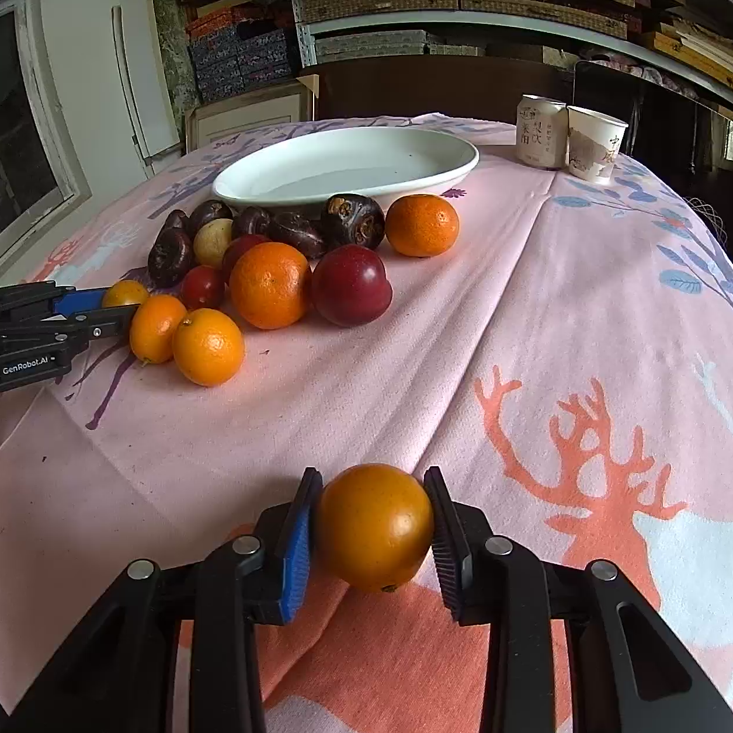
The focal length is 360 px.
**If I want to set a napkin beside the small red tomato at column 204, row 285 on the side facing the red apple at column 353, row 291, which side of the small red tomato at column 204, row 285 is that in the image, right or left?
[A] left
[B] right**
B

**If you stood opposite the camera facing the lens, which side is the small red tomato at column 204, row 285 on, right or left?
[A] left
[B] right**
B

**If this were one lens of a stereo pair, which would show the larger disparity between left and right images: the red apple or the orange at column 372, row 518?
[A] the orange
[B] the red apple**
A

